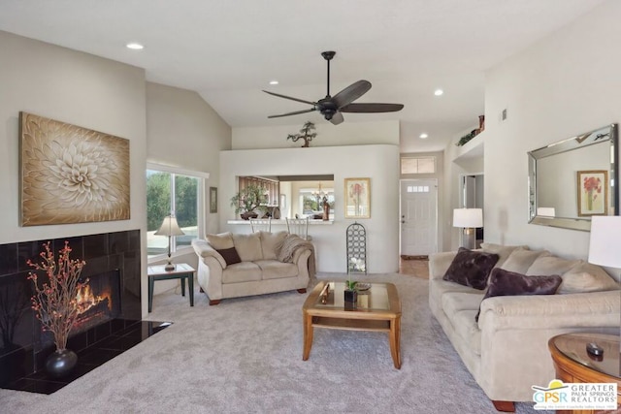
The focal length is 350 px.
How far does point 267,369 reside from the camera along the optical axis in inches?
111

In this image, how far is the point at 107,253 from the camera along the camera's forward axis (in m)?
3.64

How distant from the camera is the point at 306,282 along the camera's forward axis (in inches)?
199

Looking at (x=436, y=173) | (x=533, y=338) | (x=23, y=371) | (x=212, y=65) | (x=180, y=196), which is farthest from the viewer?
(x=436, y=173)

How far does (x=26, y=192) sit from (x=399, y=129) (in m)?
6.00

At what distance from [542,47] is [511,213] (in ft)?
5.90

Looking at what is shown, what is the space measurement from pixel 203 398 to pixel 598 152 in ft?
11.3

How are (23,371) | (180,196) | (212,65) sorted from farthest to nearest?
1. (180,196)
2. (212,65)
3. (23,371)

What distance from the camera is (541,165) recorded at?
3.50 meters

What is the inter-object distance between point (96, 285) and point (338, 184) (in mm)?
4295

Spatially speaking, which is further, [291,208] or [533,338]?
[291,208]

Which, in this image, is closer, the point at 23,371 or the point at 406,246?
the point at 23,371

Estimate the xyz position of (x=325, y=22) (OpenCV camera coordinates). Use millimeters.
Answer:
(129, -1583, 3018)

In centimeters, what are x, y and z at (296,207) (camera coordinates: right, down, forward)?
(-36, 0, 892)

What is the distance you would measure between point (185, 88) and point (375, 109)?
2.94 metres

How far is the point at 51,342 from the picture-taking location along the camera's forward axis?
120 inches

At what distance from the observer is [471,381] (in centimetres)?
262

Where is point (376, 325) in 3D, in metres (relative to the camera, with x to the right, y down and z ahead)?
(0.57, 1.02, 3.02)

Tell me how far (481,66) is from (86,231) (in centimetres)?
473

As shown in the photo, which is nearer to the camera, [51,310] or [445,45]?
[51,310]

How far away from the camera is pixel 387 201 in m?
6.55

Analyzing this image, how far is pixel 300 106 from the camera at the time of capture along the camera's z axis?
640 centimetres

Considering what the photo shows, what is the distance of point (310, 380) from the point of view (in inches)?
104
